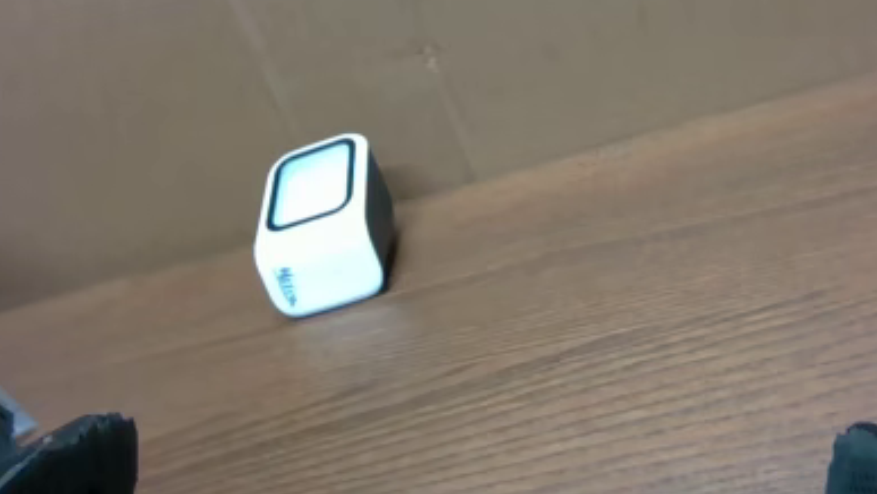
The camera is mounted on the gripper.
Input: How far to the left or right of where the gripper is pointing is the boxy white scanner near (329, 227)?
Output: Close to 0.110 m to the left.
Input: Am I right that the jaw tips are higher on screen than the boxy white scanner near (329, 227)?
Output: No.
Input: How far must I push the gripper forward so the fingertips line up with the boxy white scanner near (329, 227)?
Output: Something like 0.392 m.
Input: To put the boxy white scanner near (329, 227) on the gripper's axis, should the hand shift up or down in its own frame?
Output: Go down.
